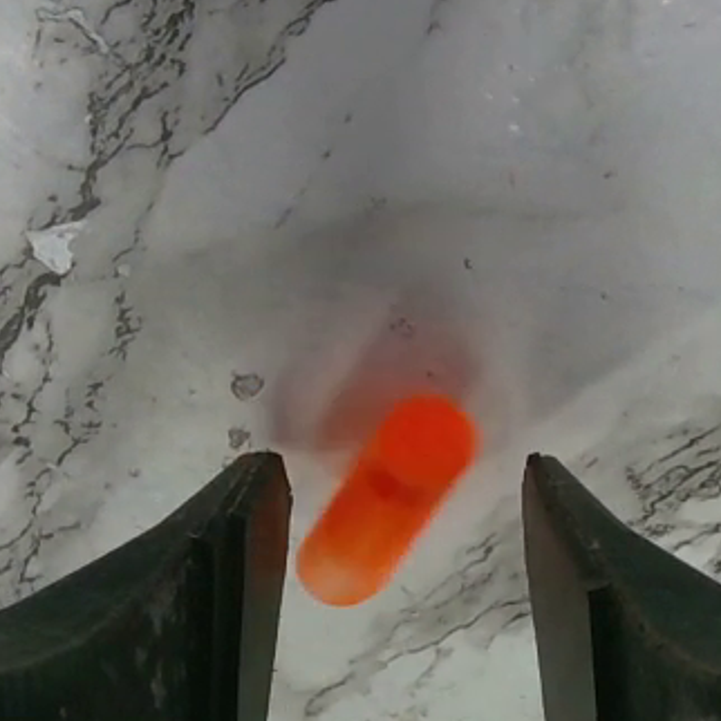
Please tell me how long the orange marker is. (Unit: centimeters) Approx. 4 cm
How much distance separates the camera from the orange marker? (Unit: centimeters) Approx. 15 cm
